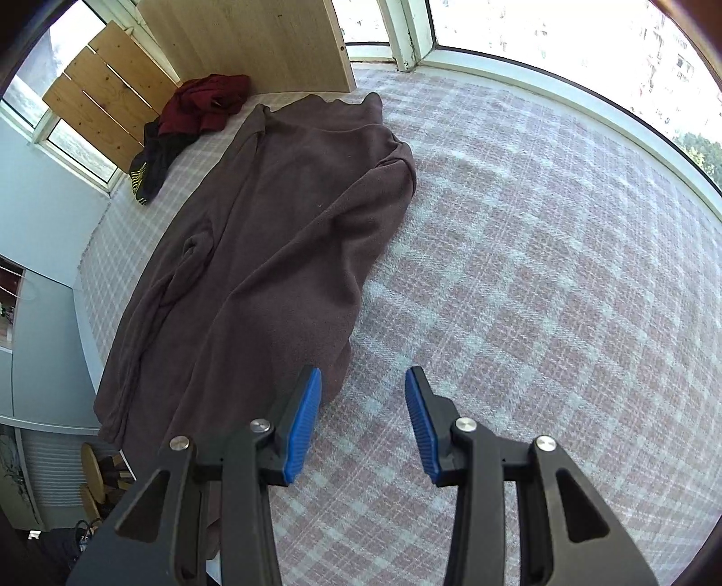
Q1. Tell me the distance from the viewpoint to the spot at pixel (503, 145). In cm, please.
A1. It's 22.9 cm away.

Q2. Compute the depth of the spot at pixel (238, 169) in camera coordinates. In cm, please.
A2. 29.8 cm.

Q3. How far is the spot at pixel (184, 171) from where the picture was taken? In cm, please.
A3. Depth: 38.6 cm.

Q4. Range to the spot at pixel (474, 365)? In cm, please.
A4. About 18.9 cm.

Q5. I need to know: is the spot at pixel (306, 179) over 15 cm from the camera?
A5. Yes

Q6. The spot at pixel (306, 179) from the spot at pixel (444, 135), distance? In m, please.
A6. Looks like 0.157 m.

